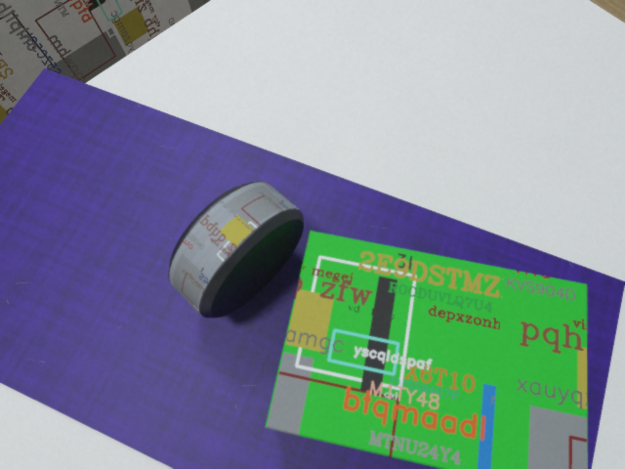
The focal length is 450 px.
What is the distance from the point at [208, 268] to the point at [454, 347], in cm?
14.0
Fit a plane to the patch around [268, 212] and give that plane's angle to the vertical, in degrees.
60
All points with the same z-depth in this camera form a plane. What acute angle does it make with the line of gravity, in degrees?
69
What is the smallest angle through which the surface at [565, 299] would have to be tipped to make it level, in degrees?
0
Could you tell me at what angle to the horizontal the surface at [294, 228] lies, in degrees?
90
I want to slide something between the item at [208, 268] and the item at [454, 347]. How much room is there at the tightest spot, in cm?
0.7
